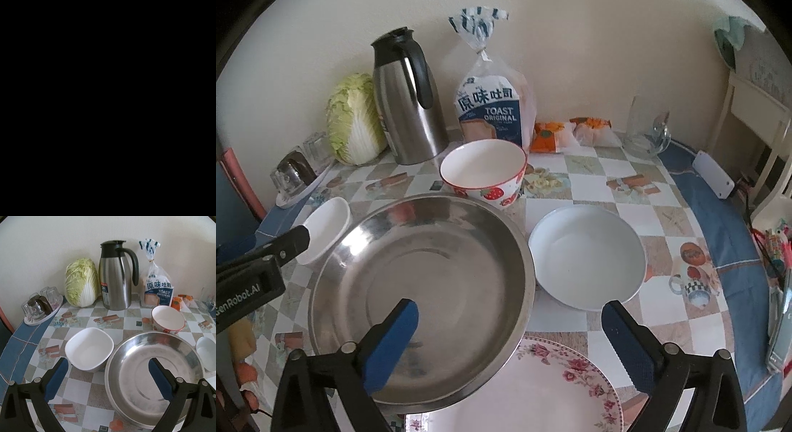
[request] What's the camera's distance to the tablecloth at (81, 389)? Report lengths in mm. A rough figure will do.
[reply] Its depth is about 210 millimeters.
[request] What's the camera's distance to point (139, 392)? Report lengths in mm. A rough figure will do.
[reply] Its depth is about 168 millimeters.
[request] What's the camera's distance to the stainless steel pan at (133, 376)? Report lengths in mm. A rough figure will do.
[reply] Its depth is about 197 millimeters.
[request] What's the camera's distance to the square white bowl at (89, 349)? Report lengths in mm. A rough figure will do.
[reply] Its depth is about 289 millimeters.
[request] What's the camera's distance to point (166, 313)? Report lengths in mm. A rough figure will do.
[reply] Its depth is about 310 millimeters.
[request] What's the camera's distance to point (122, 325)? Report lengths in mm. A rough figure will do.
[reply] Its depth is about 351 millimeters.
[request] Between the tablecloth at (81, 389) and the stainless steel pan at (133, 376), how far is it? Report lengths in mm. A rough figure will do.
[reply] It's about 130 millimeters.
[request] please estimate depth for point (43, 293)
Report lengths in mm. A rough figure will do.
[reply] I'd estimate 484 millimeters.
